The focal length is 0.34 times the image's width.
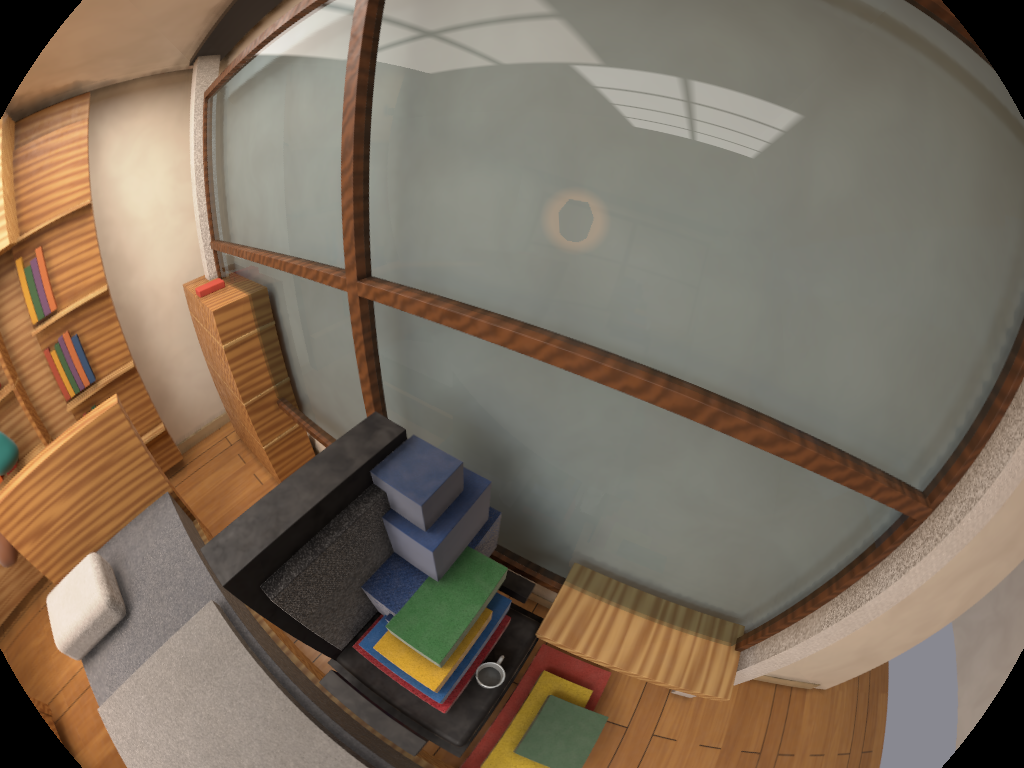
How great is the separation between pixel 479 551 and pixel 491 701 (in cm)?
48.3

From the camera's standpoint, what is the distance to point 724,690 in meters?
0.661

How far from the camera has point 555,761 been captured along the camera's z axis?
73.9 cm

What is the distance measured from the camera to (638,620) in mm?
915

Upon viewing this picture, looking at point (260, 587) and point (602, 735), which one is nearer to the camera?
point (260, 587)

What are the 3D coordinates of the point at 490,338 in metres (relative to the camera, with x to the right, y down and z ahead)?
(-0.041, -0.086, 0.654)

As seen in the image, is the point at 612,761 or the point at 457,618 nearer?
the point at 457,618

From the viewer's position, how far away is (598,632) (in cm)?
88.4

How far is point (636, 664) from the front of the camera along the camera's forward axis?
78.5 cm

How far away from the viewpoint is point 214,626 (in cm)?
66.2

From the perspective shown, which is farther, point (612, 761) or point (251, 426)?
point (251, 426)

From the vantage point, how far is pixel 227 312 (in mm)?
1196

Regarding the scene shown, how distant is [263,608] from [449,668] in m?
0.430

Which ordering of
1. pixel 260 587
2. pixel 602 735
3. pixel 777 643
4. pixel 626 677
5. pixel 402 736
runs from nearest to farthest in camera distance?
pixel 260 587 → pixel 402 736 → pixel 777 643 → pixel 602 735 → pixel 626 677

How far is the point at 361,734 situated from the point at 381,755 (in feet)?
0.439

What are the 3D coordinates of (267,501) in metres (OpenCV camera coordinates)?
(-0.458, 0.220, 0.513)

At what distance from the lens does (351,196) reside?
2.142ft

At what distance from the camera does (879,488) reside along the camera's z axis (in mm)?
358

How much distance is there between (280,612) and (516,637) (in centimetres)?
69.9

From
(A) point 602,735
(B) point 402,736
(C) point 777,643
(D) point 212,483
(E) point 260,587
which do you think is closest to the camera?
(E) point 260,587

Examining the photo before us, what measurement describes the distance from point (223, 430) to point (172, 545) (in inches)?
61.25

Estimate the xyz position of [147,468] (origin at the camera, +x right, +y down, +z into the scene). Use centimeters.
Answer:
(-170.5, 39.5, 94.2)

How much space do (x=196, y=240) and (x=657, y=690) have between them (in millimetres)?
3769
